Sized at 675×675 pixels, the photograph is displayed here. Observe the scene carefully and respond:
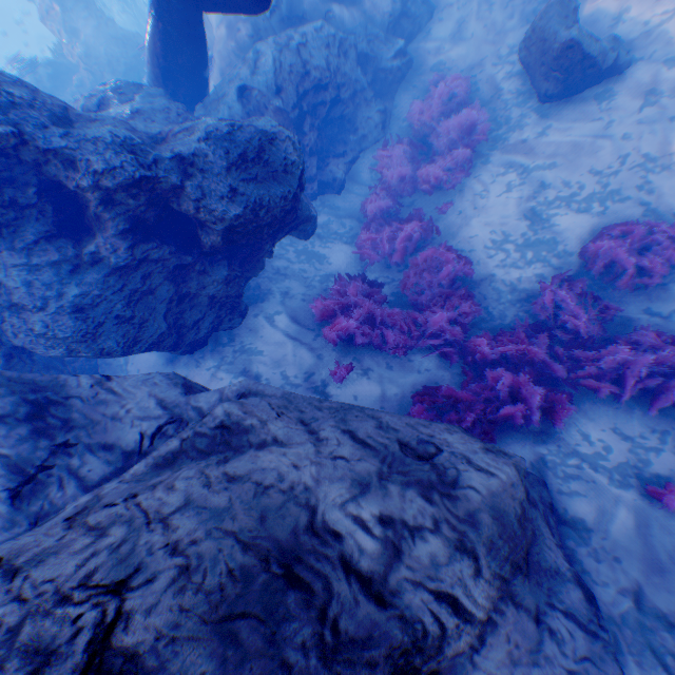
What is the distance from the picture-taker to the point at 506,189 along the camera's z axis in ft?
25.7

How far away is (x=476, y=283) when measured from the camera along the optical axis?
7281 mm

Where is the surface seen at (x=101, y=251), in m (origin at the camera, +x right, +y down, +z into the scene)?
(-3.71, -1.35, 5.31)

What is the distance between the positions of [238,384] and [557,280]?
5.97 m

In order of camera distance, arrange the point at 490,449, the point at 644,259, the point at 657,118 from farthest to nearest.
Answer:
the point at 657,118, the point at 644,259, the point at 490,449

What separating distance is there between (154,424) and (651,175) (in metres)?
9.36

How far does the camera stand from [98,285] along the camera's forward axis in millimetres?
5383

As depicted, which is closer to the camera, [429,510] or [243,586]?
[243,586]

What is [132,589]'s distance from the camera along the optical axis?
5.36 ft

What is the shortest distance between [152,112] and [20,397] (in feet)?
21.1

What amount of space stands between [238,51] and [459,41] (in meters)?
6.23

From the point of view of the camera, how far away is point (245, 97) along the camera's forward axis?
808cm

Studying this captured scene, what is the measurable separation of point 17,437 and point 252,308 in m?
4.86

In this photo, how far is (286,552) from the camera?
2059mm

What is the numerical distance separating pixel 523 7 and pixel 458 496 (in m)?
12.1

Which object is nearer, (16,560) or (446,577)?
(16,560)

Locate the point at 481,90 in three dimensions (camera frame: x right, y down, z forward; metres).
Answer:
(3.86, -6.63, 9.05)

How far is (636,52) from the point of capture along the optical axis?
710 cm

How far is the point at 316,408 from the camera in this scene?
3.75 meters

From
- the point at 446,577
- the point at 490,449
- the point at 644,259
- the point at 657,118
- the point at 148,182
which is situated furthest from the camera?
the point at 657,118

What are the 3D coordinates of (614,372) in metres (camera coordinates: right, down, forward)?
(4.35, 0.56, 5.31)

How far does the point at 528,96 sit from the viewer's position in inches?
327

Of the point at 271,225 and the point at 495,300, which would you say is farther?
the point at 495,300
